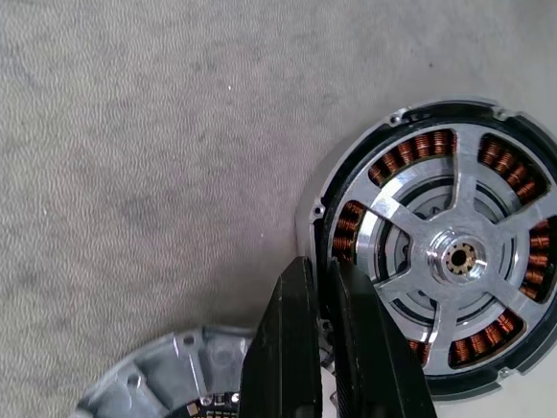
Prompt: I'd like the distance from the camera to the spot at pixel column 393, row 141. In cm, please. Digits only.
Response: 10.2

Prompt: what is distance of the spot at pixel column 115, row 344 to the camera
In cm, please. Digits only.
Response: 10.4

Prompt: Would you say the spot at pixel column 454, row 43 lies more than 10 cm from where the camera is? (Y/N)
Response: Y

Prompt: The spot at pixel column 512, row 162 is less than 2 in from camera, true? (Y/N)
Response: N

